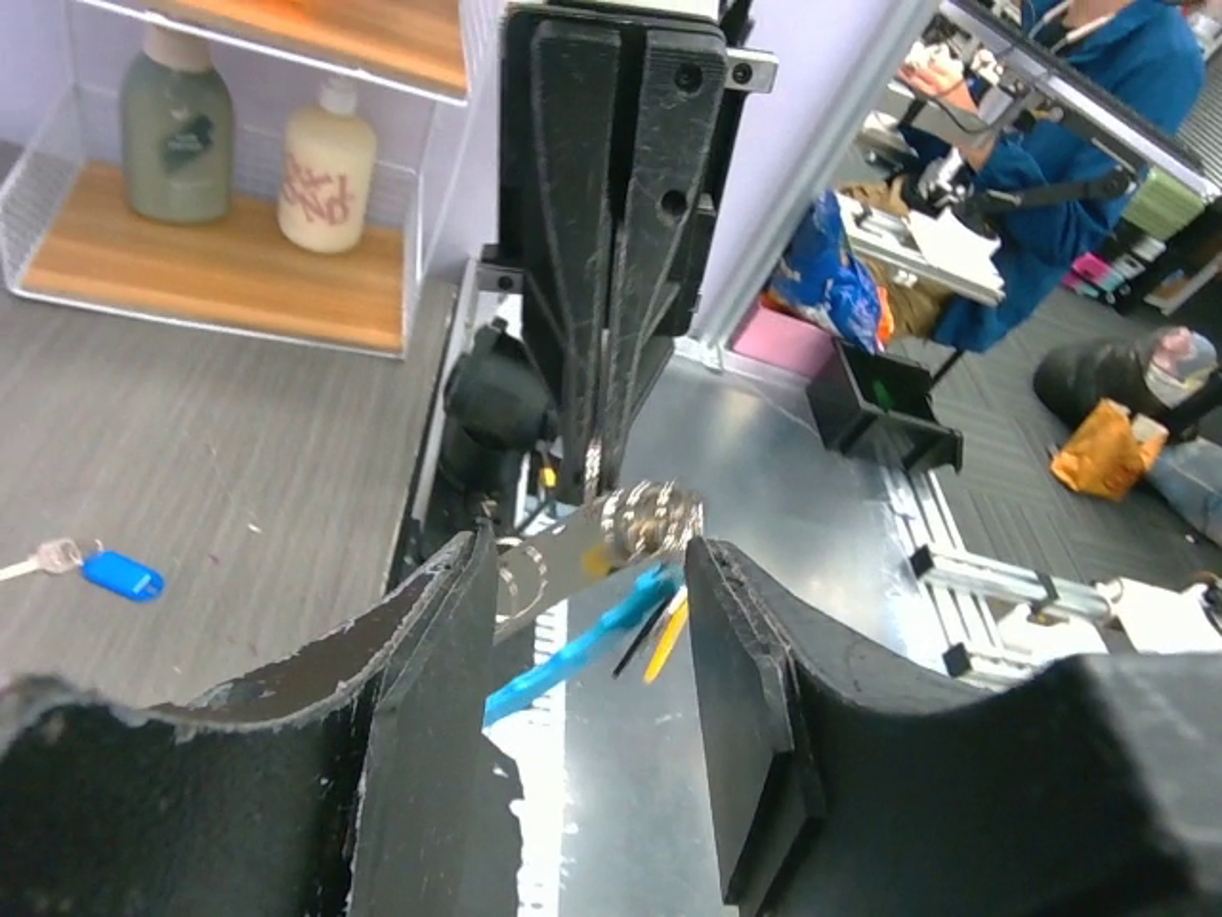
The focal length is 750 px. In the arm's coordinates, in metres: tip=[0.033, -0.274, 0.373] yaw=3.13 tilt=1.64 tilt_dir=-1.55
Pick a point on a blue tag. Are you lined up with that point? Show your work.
Blue tag: at (111, 572)
Going straight down, the gripper lands: below the image
Offset right in the image ≈ -0.192 m
Offset up in the image ≈ 0.185 m
Image right, in the arm's axes = (cos(yaw), sin(yaw)) = (cos(3.13), sin(3.13)) = (-1.000, 0.012)
Image up, in the arm's axes = (-sin(yaw), cos(yaw)) = (-0.012, -1.000)
Move = offset right × image right + offset up × image up = -0.192 × (-1.000, 0.012) + 0.185 × (-0.012, -1.000) = (0.190, -0.187) m
Goal = tip + move = (0.033, -0.274) + (0.190, -0.187) = (0.223, -0.461) m
Length of the move = √(0.190² + (-0.187)²) = 0.267 m
Lined up (within 0.02 m)? 0.267 ≥ 0.02, so no
